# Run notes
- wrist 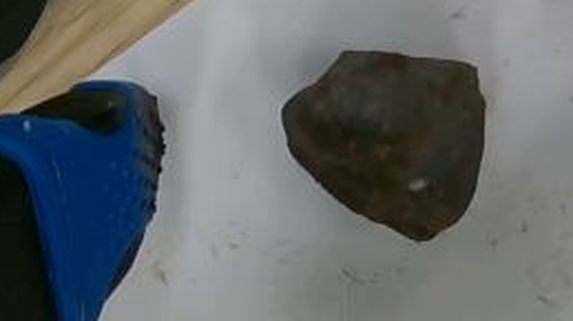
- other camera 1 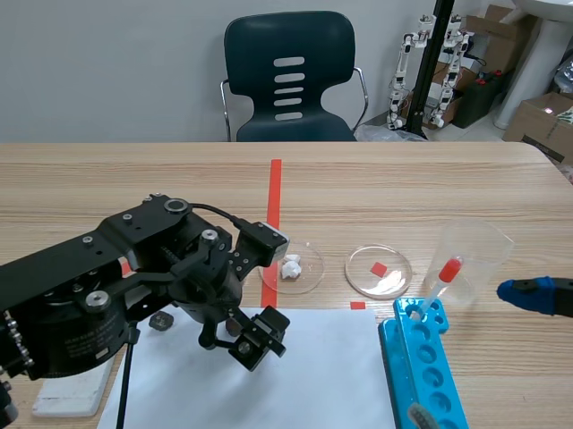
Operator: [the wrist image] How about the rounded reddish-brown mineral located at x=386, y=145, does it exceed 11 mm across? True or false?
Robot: true
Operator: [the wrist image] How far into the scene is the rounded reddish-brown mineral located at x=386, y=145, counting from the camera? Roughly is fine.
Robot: roughly 99 mm
